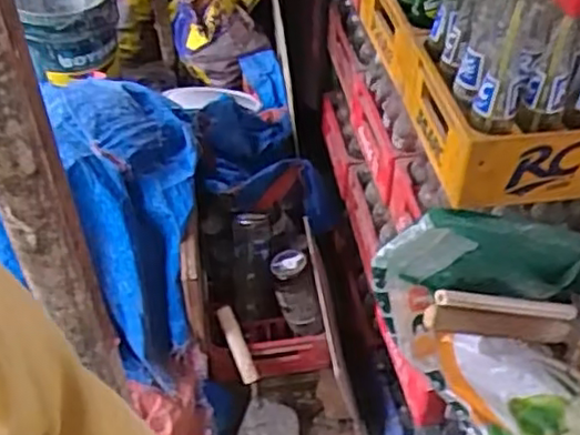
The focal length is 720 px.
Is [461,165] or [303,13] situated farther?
[303,13]

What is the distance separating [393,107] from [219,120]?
1.999ft

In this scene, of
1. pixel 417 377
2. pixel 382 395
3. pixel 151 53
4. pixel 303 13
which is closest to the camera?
pixel 417 377

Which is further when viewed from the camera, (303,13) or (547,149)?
(303,13)

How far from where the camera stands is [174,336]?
55.43 inches

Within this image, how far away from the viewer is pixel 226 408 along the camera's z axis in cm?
152.8

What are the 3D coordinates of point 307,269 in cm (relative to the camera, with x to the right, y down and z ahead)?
(3.6, 10.3, 144.9)

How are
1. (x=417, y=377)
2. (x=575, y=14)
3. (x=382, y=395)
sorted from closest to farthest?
1. (x=575, y=14)
2. (x=417, y=377)
3. (x=382, y=395)

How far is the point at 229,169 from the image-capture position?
1.721m

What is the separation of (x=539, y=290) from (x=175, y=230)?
65.3 centimetres

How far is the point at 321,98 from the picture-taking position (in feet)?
5.836

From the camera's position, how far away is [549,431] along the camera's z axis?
1.020 meters

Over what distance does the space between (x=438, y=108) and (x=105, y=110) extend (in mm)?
655

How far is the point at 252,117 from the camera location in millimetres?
1967

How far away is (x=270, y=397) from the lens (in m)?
1.624

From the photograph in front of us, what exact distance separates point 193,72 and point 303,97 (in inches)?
20.06

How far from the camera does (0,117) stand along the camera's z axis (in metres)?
0.502

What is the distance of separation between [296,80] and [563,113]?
3.244 feet

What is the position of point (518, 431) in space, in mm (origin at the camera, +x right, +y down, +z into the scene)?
(321, 300, 1012)

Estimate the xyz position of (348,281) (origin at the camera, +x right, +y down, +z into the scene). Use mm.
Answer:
(136, 148, 1674)

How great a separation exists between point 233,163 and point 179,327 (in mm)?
492

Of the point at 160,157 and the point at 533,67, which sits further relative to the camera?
the point at 160,157

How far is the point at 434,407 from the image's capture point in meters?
1.219
